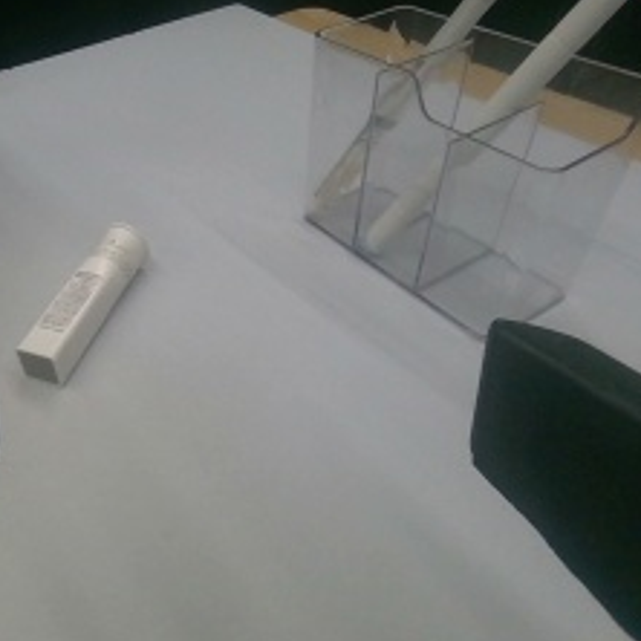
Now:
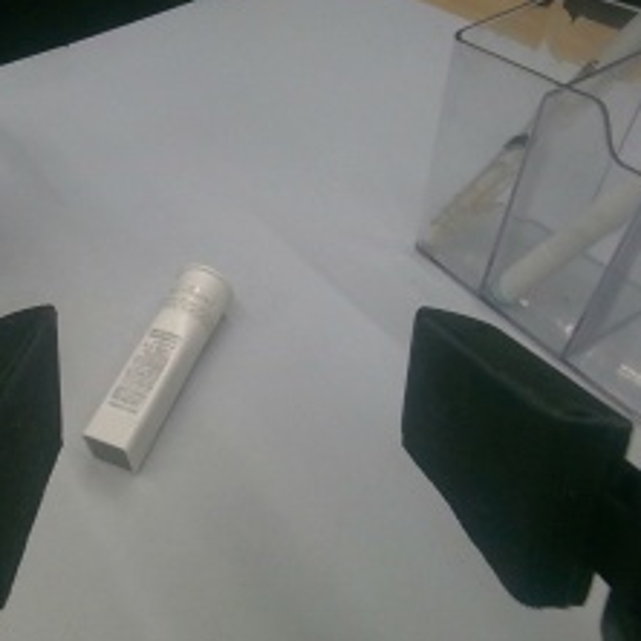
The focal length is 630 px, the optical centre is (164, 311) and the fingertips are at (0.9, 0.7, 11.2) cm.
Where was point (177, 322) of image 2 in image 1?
[99, 265]
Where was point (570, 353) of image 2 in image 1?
[420, 288]
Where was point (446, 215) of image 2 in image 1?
[323, 188]
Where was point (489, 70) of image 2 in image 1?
[342, 61]
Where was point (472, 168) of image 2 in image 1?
[338, 150]
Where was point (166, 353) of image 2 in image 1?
[88, 289]
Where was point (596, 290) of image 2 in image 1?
[429, 234]
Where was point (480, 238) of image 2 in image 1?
[349, 204]
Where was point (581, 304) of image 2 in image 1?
[422, 247]
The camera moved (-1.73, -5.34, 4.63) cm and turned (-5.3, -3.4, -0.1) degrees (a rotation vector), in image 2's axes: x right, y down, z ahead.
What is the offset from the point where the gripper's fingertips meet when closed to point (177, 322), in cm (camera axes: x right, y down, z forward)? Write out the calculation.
In image 1: (99, 265)
Lens distortion: small
Without the rotation = (99, 265) rotated by (5.3, 3.4, 0.1) degrees = (136, 206)
Disparity in y = 206 − 322 = -116 px
Pixels from centre = 206 − 311 = -105 px
Depth = (focal length × move down − pixels from centre × move ahead) ÷ disparity = (630 × (-5.34) − (-105) × 4.63) ÷ (-116) = (-3364.2 − (-486.15)) ÷ (-116) = -2878.05 ÷ (-116) = 24.8 cm
Right of the camera = (x − centre x) × depth ÷ focal length = (177 − 164) × 24.8 ÷ 630 = 0.5 cm
Down from the camera = (y − centre y) × depth ÷ focal length = (322 − 311) × 24.8 ÷ 630 = 0.4 cm
Offset = (right, down, depth) − fingertips = (0.5, 0.4, 24.8) − (0.9, 0.7, 11.2) = (-0.4, -0.3, 13.6) cm
Between the fingers? no
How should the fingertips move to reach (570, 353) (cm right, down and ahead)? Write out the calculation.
In image 1: (420, 288)
Lens distortion: small
Without the rotation = (420, 288) rotated by (5.3, 3.4, 0.1) degrees = (467, 228)
Disparity in y = 228 − 353 = -125 px
Pixels from centre = 228 − 311 = -83 px
Depth = (focal length × move down − pixels from centre × move ahead) ÷ disparity = (630 × (-5.34) − (-83) × 4.63) ÷ (-125) = (-3364.2 − (-384.29)) ÷ (-125) = -2979.91 ÷ (-125) = 23.8 cm
Right of the camera ≈ 15.5 cm
Down from the camera ≈ 1.6 cm
Offset = (right, down, depth) − fingertips = (15.5, 1.6, 23.8) − (0.9, 0.7, 11.2) = (14.6, 0.9, 12.6) cm
Between the fingers? no
